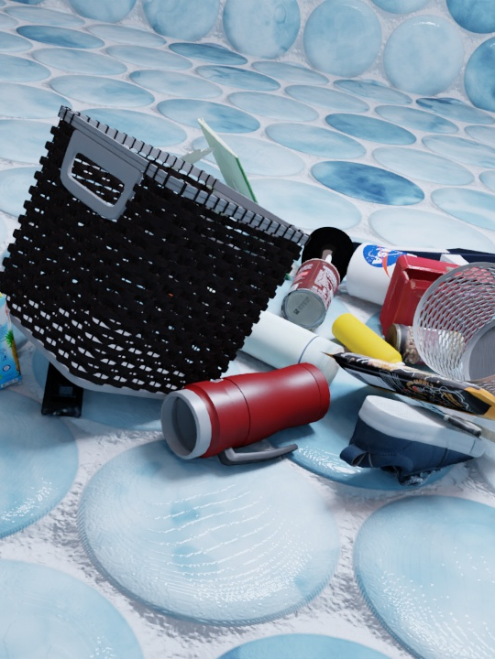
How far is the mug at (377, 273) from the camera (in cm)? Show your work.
Edges: (382, 245), (359, 298)
True size across the line of sight ≈ 9.5 cm
Size in pixels = √((382 − 359)² + (298 − 245)²) = 58 px
Focal length ≈ 840 px
Distance from the camera = focal length × true size ÷ size in pixels = 840 × 9.5 ÷ 58 = 137.6 cm
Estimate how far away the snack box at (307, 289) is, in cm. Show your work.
Edges: (326, 259), (296, 324)
True size across the line of sight ≈ 11.1 cm
Size in pixels = √((326 − 296)² + (324 − 259)²) = 72 px
Distance from the camera = focal length × true size ÷ size in pixels = 840 × 11.1 ÷ 72 = 129.5 cm
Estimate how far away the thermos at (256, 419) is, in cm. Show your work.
Edges: (162, 431), (329, 401)
True size across the line of sight ≈ 19.9 cm
Size in pixels = √((329 − 162)² + (431 − 401)²) = 170 px
Distance from the camera = focal length × true size ÷ size in pixels = 840 × 19.9 ÷ 170 = 98.3 cm
